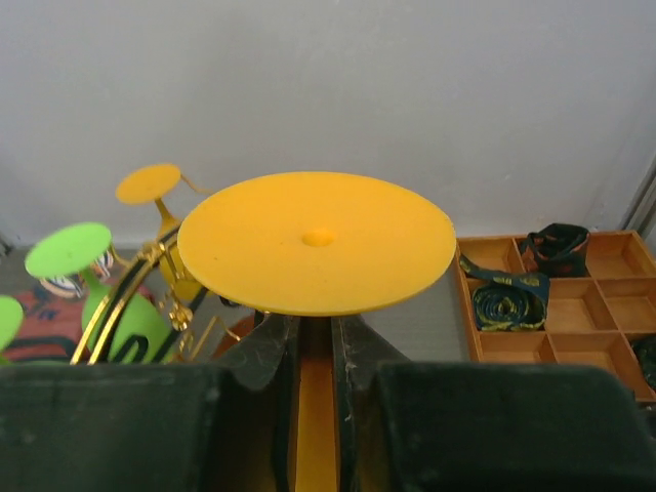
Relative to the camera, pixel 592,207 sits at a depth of 24.1 inches.
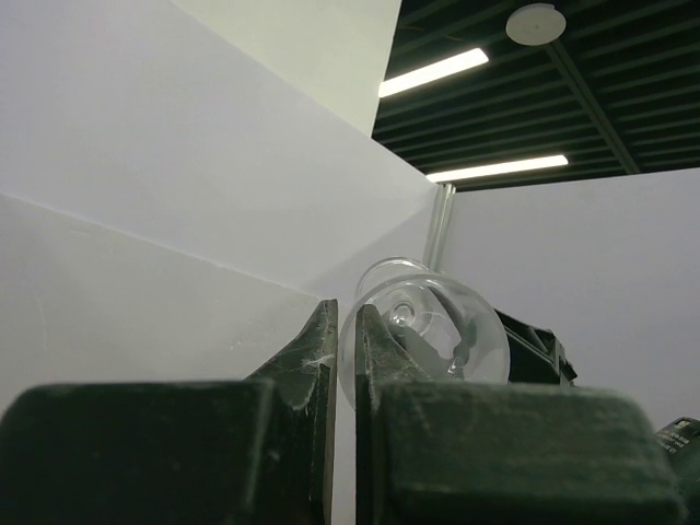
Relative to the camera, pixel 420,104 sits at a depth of 104.3 inches.
